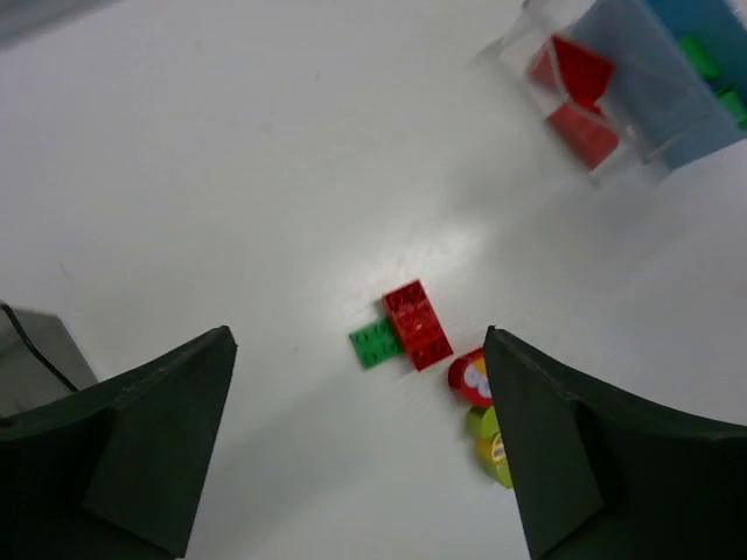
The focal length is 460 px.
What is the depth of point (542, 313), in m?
0.391
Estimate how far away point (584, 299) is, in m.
0.399
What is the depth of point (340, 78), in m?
0.393
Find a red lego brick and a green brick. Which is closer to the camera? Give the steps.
Red lego brick: at (590, 140), depth: about 39.9 cm
Green brick: at (377, 344), depth: about 35.7 cm
Depths: 35.7 < 39.9
Closer: green brick
